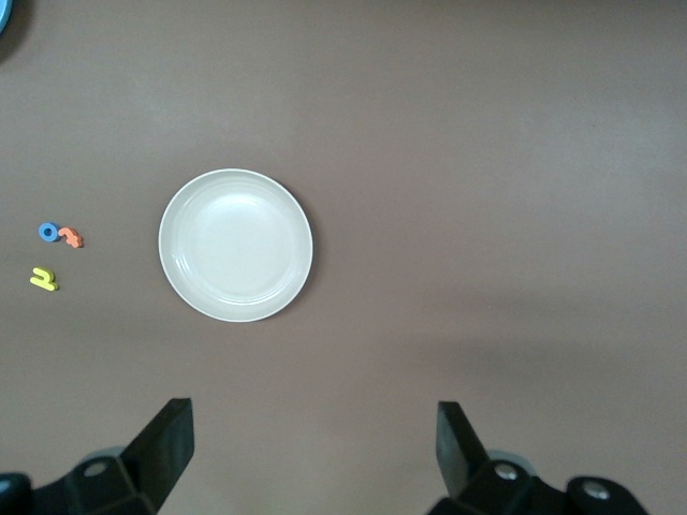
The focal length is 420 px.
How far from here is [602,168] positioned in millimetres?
528

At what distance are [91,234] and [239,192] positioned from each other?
21.5cm

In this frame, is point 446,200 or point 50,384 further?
point 50,384

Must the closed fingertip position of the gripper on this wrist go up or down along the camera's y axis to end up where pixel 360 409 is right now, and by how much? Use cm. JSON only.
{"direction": "down", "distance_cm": 15.5}

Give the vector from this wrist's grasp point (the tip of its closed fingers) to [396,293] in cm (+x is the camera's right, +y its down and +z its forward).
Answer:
(7.9, -1.3, 39.9)

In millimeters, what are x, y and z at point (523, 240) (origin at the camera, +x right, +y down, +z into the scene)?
(234, -24, 547)

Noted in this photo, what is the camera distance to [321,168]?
0.537m

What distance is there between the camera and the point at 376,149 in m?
0.531

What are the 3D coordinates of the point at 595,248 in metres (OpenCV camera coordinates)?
(0.330, -0.014, 0.546)

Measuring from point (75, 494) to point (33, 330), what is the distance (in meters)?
0.620

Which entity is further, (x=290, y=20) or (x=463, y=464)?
(x=290, y=20)

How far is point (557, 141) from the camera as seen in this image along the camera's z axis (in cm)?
52.4

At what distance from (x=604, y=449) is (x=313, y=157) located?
0.585 m

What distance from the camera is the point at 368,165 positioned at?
21.05 inches

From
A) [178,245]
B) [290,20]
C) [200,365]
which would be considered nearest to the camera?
[290,20]

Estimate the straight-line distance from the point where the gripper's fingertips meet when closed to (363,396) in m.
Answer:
0.449

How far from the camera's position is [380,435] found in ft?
1.970

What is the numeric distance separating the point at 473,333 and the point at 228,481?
0.426 meters

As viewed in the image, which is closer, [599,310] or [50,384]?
[599,310]

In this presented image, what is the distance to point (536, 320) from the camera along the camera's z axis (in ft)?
1.853

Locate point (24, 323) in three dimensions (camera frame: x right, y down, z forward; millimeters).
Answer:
(-457, 91, 583)

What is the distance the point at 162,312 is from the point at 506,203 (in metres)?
0.488

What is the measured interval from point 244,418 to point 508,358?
386mm

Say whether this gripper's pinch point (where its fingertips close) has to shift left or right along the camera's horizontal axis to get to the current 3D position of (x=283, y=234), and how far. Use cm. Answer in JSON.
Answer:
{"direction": "left", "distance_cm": 7.1}

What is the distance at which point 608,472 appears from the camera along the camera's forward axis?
0.602 m

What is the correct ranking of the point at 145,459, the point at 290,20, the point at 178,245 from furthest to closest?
the point at 178,245 → the point at 290,20 → the point at 145,459

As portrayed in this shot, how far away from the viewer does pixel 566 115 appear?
1.700ft
